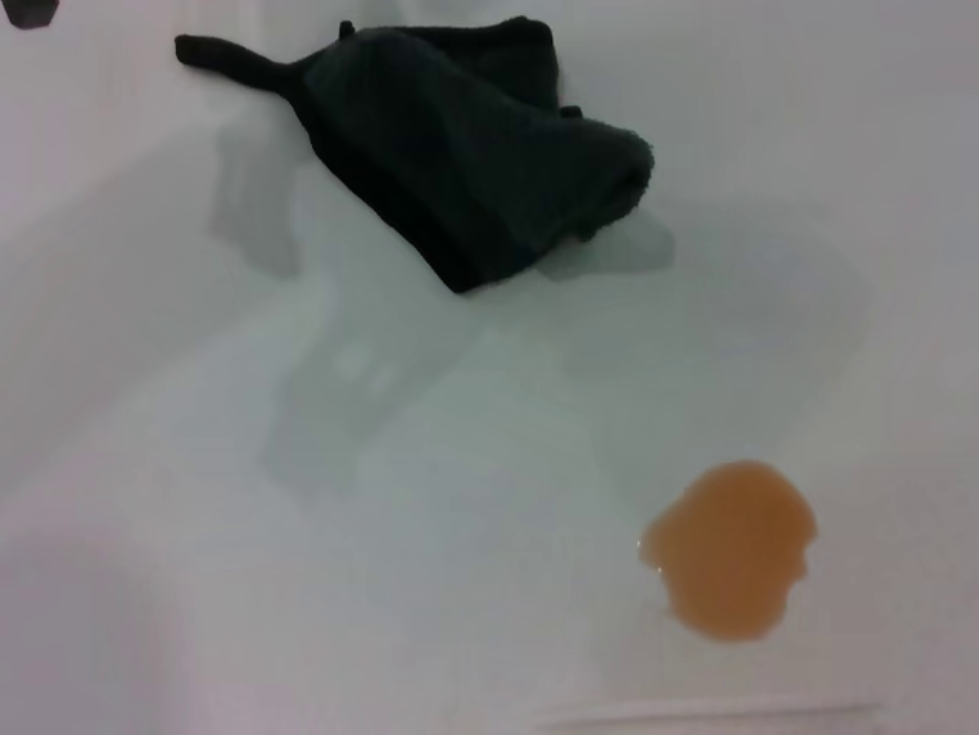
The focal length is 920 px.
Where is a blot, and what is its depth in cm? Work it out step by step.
Position in the image: (725, 550)
Opposite edges: (674, 614), (796, 491)
Size in the image = √((796 - 674)² + (614 - 491)²) = 173 px
Physical size ≈ 4.8 cm
Distance = focal length · physical size / size in the image = 920 · 4.8 / 173 = 25.5 cm
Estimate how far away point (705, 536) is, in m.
0.245
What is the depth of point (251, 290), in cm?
28.8
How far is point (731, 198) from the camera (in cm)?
29.9
